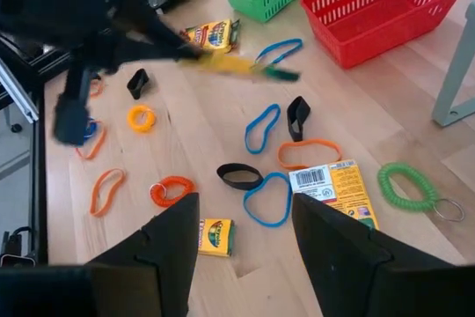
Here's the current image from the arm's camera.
**Determine the axial distance between the fingertips and the green coil located at (401, 168). No need to be exact.**
about 0.17 m

**Robot, is the orange coil located at (172, 180) under 0.1 m from your finger tips?**
no

**For alignment with the green coil located at (401, 168), is a left correction of the hand required?**
no

**The barcode-up box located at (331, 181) is how far from the camera? No need to be exact.**
about 0.30 m

**Which way, and how far, should the hand shift sideways to be centered on the barcode-up box? No need to be exact.**
0.10 m right

